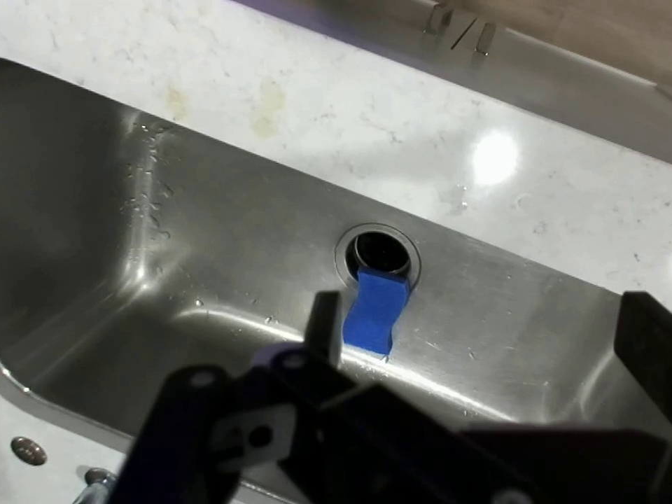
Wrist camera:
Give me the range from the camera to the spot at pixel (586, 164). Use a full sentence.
As far as I can tell, the spot at pixel (586, 164) is 0.318m from the camera.
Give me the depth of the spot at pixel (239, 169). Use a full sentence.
Along the camera's viewing axis, the spot at pixel (239, 169) is 0.657m out.
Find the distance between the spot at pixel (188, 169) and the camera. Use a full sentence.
Looking through the camera, the spot at pixel (188, 169) is about 0.675m away.
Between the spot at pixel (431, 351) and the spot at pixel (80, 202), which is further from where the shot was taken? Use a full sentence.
Depth comparison of the spot at pixel (80, 202) and the spot at pixel (431, 351): the farther is the spot at pixel (431, 351).
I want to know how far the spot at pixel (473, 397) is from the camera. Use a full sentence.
In camera coordinates, the spot at pixel (473, 397) has a depth of 0.739m.
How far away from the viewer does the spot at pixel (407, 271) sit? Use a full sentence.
From the lens, the spot at pixel (407, 271) is about 0.675m away.
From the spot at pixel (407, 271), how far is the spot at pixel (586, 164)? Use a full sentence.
Taking depth into account, the spot at pixel (407, 271) and the spot at pixel (586, 164) are 0.373m apart.
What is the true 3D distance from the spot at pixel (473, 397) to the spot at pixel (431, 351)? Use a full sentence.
The distance of the spot at pixel (473, 397) from the spot at pixel (431, 351) is about 0.096m.
